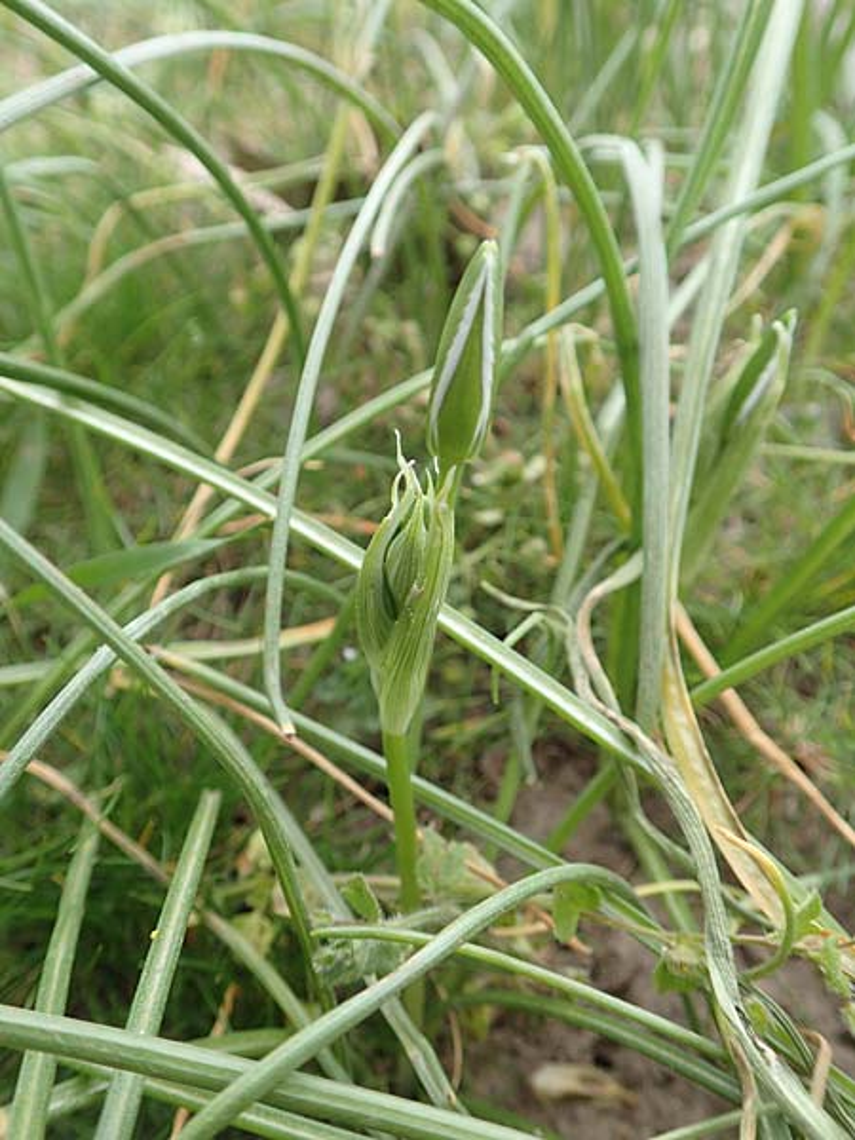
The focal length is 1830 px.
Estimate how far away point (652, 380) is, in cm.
26.3
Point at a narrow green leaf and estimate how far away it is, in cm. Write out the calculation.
Location: (126, 565)
Endpoints: (12, 599), (225, 540)
Size in the image = sqrt((225 - 12)^2 + (599 - 540)^2) = 221 px
Real size ≈ 3.4 cm
Depth = focal length * real size / size in the image = 1830 * 3.4 / 221 = 28.2 cm
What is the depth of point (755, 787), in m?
0.330
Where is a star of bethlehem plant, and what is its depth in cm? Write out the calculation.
Location: (424, 538)
Endpoints: (401, 909), (487, 242)
Size in the image = sqrt((487 - 401)^2 + (909 - 242)^2) = 673 px
Real size ≈ 8.4 cm
Depth = focal length * real size / size in the image = 1830 * 8.4 / 673 = 22.8 cm
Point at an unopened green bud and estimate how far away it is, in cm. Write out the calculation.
Location: (405, 595)
Endpoints: (388, 732), (411, 466)
Size in the image = sqrt((411 - 388)^2 + (732 - 466)^2) = 267 px
Real size ≈ 3.3 cm
Depth = focal length * real size / size in the image = 1830 * 3.3 / 267 = 22.6 cm
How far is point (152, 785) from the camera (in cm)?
30.5
